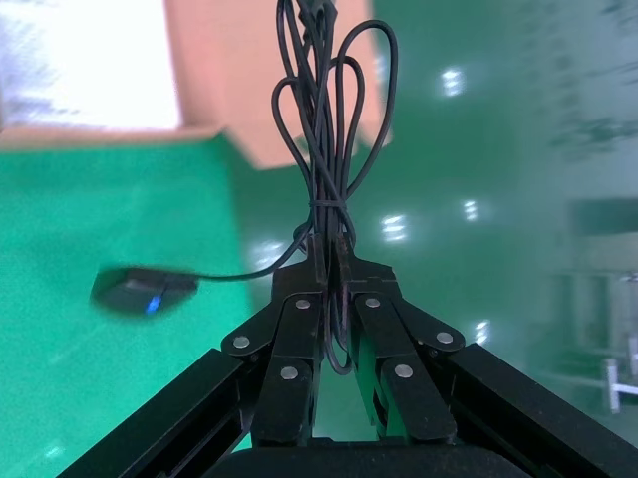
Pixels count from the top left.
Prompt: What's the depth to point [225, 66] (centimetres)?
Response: 41.2 centimetres

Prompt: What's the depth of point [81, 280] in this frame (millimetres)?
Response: 356 millimetres

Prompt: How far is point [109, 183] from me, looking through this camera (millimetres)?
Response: 377 millimetres

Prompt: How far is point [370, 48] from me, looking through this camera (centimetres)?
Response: 59.5 centimetres

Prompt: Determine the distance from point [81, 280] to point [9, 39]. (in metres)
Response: 0.197 metres

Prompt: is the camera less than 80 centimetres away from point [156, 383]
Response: yes

